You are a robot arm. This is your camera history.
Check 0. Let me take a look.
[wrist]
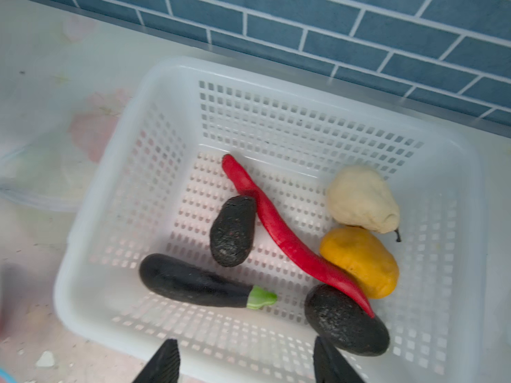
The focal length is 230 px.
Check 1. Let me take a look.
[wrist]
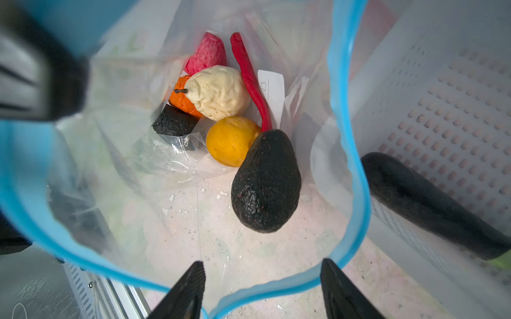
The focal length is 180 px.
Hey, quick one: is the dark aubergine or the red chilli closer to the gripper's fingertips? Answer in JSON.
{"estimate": "dark aubergine"}
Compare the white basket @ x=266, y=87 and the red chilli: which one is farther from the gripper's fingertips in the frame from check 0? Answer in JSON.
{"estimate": "white basket"}
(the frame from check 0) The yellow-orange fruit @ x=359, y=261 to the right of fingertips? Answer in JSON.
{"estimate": true}
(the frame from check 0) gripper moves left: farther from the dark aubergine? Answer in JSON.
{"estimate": false}
